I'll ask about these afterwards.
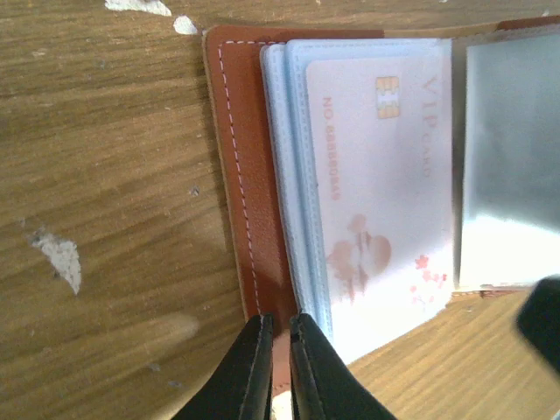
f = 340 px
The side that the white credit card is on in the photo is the right.
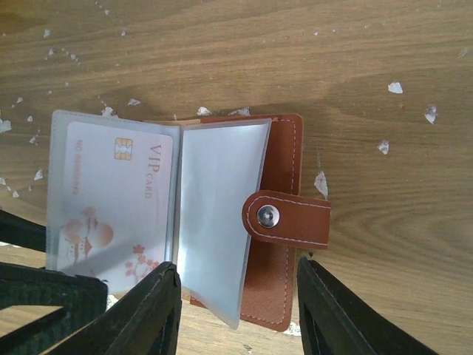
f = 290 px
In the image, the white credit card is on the left.
